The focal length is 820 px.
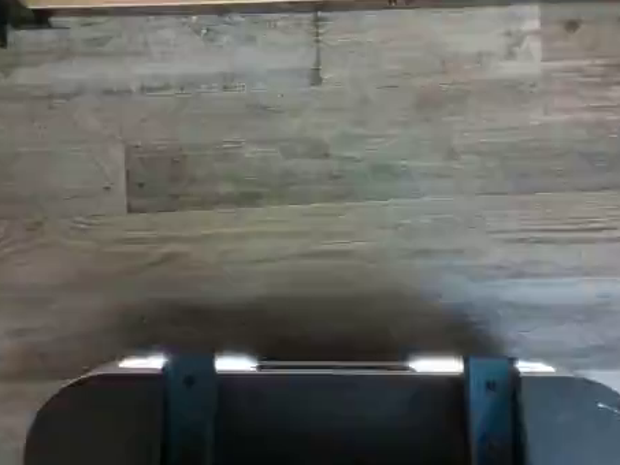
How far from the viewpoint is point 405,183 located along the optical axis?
99.4 centimetres

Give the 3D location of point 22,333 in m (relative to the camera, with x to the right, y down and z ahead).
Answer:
(-0.346, 0.121, 0.982)

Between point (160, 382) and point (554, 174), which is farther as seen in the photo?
point (554, 174)

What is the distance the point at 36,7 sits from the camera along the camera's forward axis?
924mm

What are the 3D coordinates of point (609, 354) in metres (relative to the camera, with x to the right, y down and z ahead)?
(0.353, 0.145, 0.990)

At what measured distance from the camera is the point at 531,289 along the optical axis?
0.992m

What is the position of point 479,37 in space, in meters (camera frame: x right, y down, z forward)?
(0.202, -0.232, 1.003)

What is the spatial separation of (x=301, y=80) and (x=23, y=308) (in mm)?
433

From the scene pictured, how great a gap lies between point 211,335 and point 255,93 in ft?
0.973

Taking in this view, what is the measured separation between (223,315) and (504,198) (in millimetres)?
363

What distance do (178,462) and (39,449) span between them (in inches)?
4.43

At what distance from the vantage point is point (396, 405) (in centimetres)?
65.6

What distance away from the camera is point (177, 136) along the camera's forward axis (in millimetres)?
993

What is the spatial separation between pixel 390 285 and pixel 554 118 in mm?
278

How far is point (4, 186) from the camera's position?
3.244 feet

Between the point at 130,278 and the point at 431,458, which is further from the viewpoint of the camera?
the point at 130,278

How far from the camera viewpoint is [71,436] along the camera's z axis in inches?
25.38

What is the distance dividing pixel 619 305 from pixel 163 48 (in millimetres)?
623

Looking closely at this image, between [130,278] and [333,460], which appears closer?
[333,460]

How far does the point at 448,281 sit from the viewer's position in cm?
99.0

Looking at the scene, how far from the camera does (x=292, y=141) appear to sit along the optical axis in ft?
3.263
